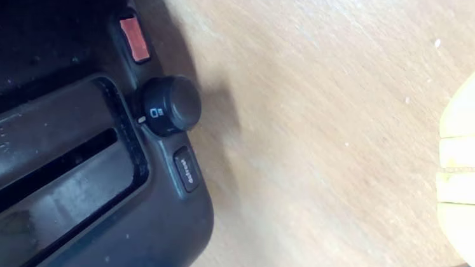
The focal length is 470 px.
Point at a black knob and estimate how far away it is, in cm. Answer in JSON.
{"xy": [170, 92], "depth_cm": 27.0}
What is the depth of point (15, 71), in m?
0.22
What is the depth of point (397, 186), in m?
0.29
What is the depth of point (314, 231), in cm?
33.6
